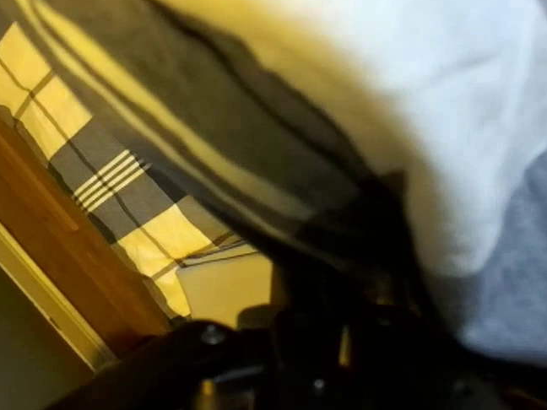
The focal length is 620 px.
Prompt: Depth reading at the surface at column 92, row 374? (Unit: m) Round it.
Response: The surface at column 92, row 374 sits about 2.2 m away.

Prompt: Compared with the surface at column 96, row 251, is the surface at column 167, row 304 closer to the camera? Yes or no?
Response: Yes.

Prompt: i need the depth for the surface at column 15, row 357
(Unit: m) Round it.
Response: Around 1.9 m.

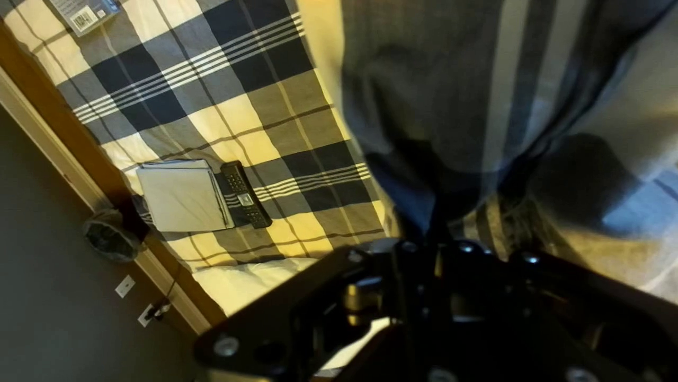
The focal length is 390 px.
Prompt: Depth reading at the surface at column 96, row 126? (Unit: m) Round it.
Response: The surface at column 96, row 126 sits about 0.9 m away.

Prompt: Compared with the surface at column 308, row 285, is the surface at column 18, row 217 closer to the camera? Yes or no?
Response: No.

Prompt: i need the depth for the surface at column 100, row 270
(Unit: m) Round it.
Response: Around 2.1 m.

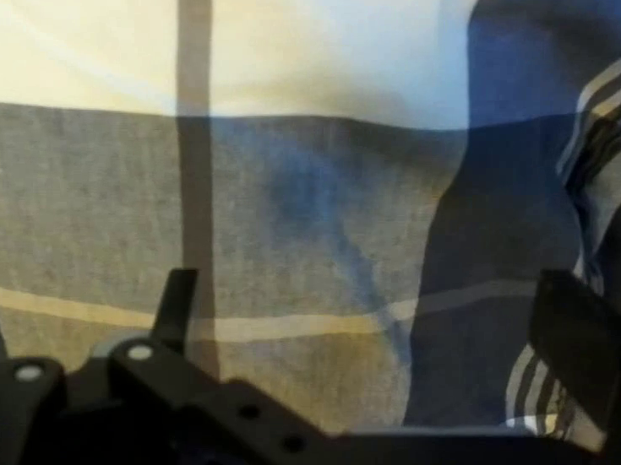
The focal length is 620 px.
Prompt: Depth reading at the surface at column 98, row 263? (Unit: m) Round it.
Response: The surface at column 98, row 263 sits about 0.2 m away.

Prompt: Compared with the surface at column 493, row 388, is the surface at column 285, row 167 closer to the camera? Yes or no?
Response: Yes.

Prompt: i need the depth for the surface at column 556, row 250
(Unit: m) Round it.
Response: Around 0.2 m.

